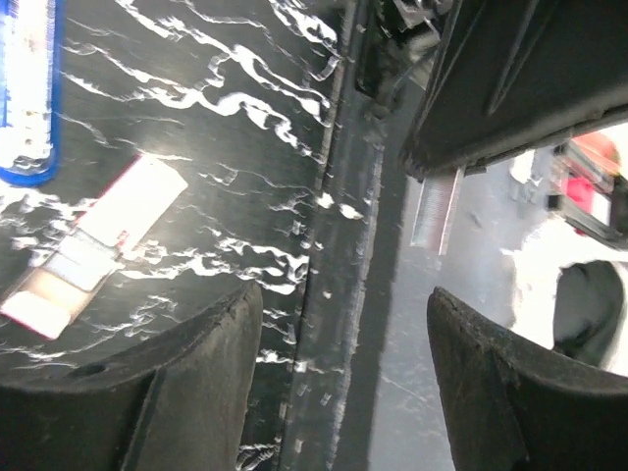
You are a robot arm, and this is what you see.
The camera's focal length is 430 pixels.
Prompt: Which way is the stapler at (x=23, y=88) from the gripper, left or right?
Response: left

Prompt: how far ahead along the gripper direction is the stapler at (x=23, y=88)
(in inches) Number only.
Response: 5.5

